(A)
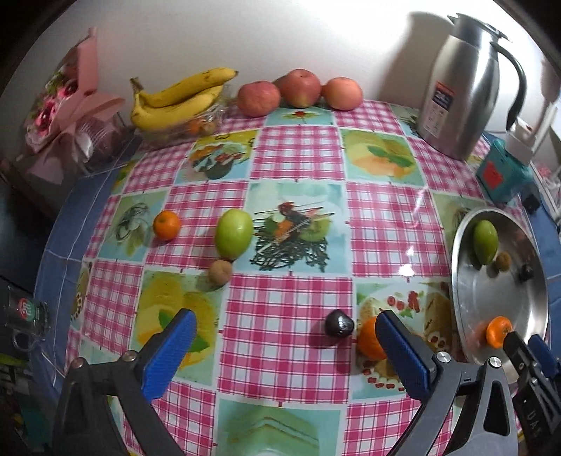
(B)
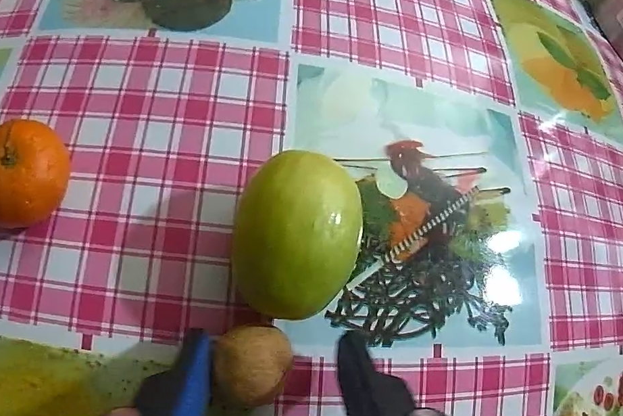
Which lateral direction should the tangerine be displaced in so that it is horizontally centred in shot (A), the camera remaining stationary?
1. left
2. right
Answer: 1
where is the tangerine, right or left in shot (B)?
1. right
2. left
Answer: 2
